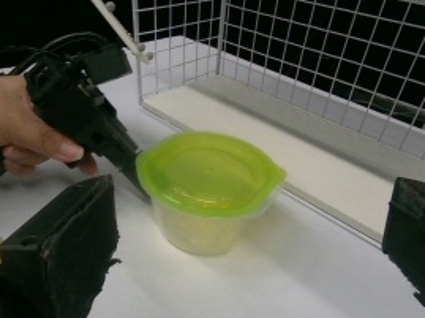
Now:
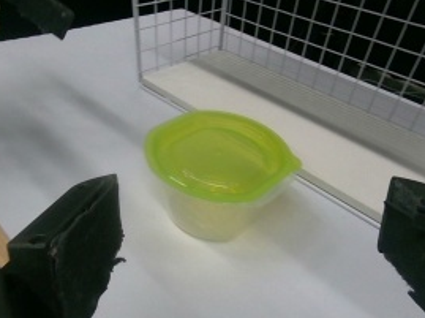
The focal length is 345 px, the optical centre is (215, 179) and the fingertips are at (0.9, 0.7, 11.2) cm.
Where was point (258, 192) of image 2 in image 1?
[247, 206]
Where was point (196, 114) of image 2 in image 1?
[188, 134]
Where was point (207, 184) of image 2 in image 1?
[197, 200]
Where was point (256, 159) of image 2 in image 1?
[244, 174]
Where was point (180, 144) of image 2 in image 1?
[175, 163]
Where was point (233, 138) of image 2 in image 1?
[225, 157]
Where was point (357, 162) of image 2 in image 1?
[348, 179]
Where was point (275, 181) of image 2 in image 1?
[263, 194]
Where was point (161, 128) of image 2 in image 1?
[155, 148]
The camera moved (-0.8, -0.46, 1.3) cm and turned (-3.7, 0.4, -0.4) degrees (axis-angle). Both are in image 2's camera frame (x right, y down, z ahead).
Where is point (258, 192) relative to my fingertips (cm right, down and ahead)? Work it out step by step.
Same point in image 1: (247, 206)
Lens distortion: small
With the camera's turn undone = (247, 206) rotated by (3.7, -0.4, 0.4) degrees = (244, 184)
Parallax in x = 244 − 258 = -14 px
Pixels from centre = 244 − 215 = 29 px
Depth = (focal length × move right − pixels from centre × move ahead) / parallax = (345 × (-0.8) − 29 × 1.3) / (-14) = (-276 − 37.7) / (-14) = -313.7 / (-14) = 22.4 cm
Right of the camera = (x − centre x) × depth / focal length = (258 − 215) × 22.4 / 345 = 2.8 cm
Down from the camera = (y − centre y) × depth / focal length = (192 − 179) × 22.4 / 345 = 0.8 cm
Offset = (right, down, depth) − fingertips = (2.8, 0.8, 22.4) − (0.9, 0.7, 11.2) = (1.9, 0.1, 11.2) cm
Would closing now pinch that exact spot? no
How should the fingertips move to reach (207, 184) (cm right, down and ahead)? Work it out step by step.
Same point in image 1: (197, 200)
Lens distortion: small, but the shift is too small to rely on once the turn is undone
Depth ≈ 23.1 cm
Right of the camera = (x − centre x) × depth / focal length = (207 − 215) × 23.1 / 345 = -0.5 cm
Down from the camera = (y − centre y) × depth / focal length = (184 − 179) × 23.1 / 345 = 0.3 cm
Offset = (right, down, depth) − fingertips = (-0.5, 0.3, 23.1) − (0.9, 0.7, 11.2) = (-1.4, -0.4, 11.9) cm
Would closing now pinch that exact spot? no
